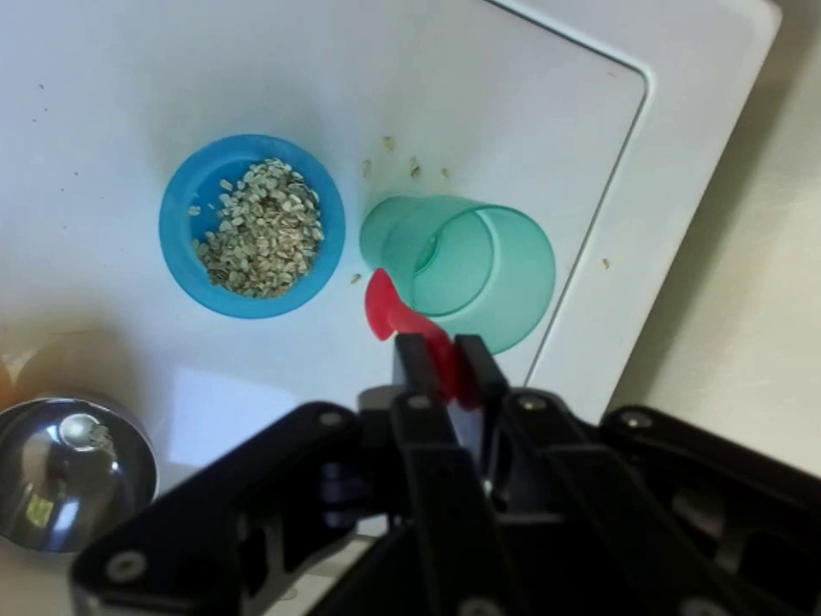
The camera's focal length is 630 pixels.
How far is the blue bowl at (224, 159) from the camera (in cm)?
42.3
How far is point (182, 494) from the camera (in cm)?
9.8
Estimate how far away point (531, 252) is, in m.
0.343
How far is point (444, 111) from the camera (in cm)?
45.5
